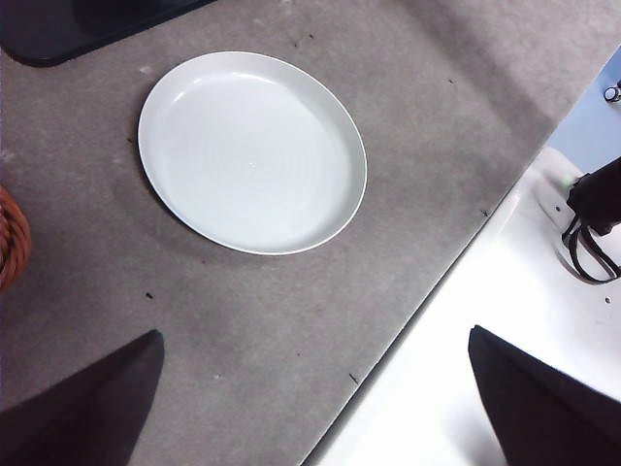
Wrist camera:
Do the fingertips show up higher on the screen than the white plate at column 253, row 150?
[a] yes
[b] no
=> b
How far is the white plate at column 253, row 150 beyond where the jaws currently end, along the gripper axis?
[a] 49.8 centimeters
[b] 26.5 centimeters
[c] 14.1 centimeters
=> b
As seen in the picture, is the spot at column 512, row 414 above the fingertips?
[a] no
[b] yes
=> a
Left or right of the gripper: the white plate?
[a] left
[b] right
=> a
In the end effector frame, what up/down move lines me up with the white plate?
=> 0.7 centimeters up
